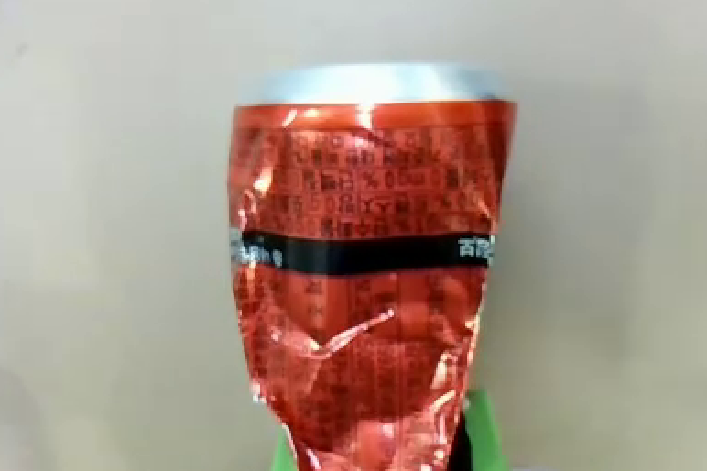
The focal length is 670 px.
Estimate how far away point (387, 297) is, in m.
0.101
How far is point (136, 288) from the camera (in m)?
0.167
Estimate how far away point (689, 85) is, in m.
0.149
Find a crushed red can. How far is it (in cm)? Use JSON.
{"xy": [365, 167], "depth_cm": 9.6}
